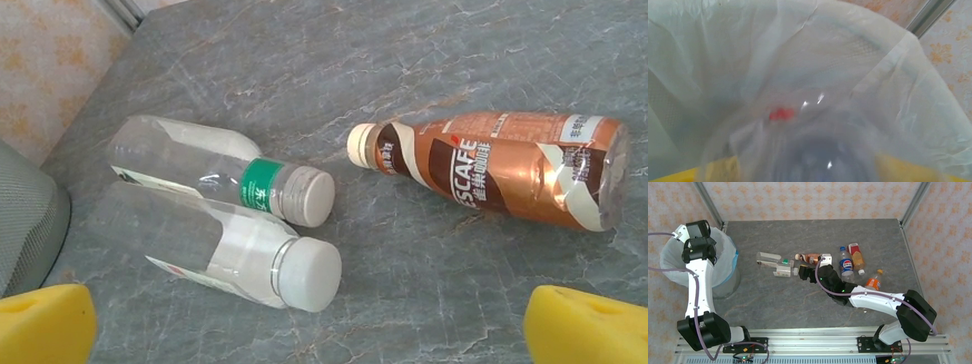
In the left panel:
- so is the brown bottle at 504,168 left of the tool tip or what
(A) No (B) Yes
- A
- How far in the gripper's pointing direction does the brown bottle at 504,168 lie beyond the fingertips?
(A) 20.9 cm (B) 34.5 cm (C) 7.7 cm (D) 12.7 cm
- D
